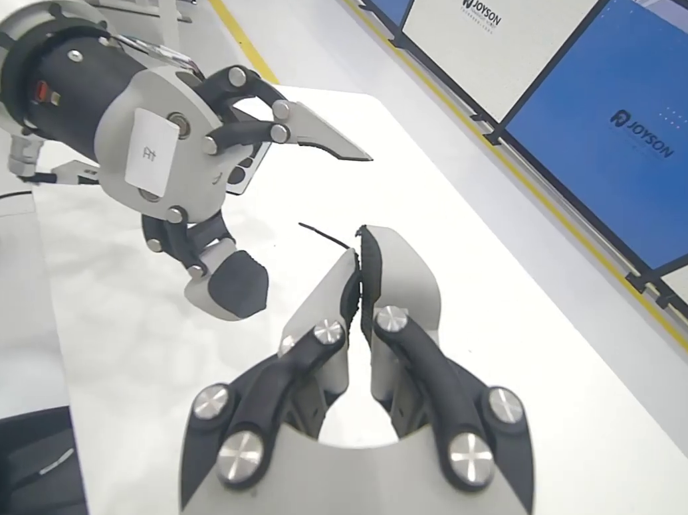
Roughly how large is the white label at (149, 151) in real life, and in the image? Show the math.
Actual size ≈ 3.8 cm
Edges: (141, 188), (158, 115)
Size in the image = √((158 - 141)² + (188 - 115)²) = 75 px
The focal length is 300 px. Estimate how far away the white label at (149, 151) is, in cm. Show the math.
Distance = focal length · actual size / size in the image = 300 · 3.8 / 75 = 15.2 cm
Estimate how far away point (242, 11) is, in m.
1.99
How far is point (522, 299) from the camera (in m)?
0.46
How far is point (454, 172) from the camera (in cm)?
182.4
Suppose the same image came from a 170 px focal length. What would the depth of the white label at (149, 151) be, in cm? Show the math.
Distance = focal length · actual size / size in the image = 170 · 3.8 / 75 = 8.6 cm
